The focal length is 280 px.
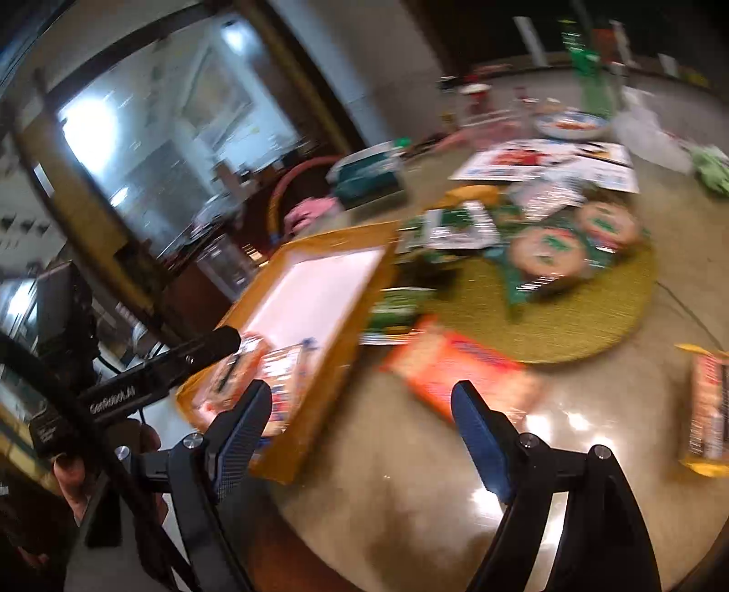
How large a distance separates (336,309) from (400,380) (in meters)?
0.116

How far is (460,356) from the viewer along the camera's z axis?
19.0 cm

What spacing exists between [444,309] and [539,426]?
14.3cm

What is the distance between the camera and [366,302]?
0.270 metres

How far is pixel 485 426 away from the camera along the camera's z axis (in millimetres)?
74

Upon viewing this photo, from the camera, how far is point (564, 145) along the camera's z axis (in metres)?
0.350

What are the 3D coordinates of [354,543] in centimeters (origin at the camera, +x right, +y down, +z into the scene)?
(-0.5, 18.8, 16.5)

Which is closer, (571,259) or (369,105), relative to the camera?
(571,259)

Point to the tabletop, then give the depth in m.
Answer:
(410, 492), 0.180 m

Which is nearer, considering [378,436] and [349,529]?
[349,529]

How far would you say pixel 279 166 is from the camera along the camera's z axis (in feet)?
4.339

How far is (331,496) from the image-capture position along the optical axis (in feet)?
0.673

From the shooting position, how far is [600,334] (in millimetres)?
163

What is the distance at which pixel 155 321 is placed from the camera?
1060 mm

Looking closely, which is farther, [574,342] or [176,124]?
[176,124]

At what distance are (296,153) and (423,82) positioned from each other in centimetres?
86.7

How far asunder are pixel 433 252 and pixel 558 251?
5.03 inches

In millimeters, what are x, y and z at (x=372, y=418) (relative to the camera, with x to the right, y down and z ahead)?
(11, 102, 245)
